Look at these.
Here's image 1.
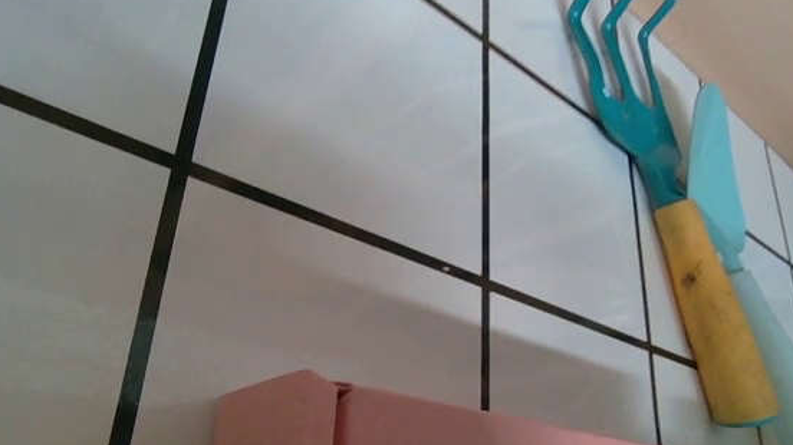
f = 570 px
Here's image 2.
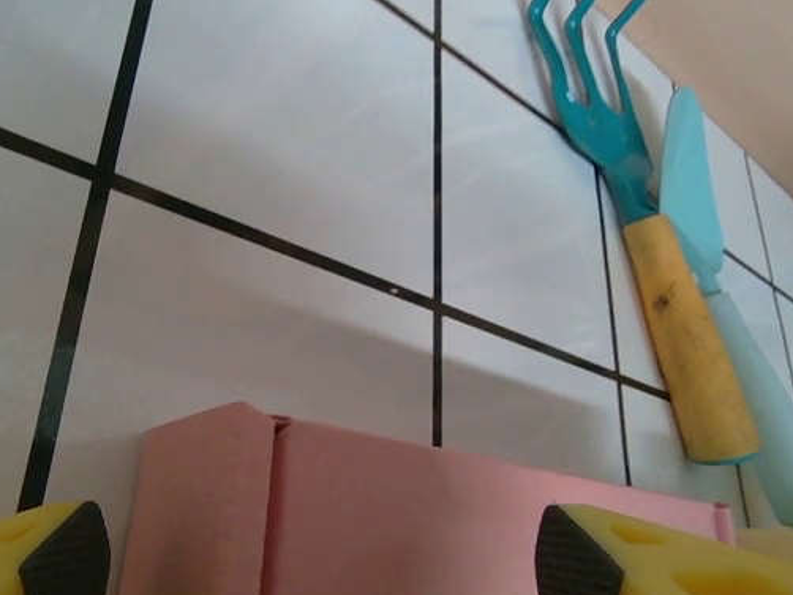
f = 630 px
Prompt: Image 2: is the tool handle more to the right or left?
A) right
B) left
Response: A

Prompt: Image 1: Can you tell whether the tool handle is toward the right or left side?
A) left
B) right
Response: B

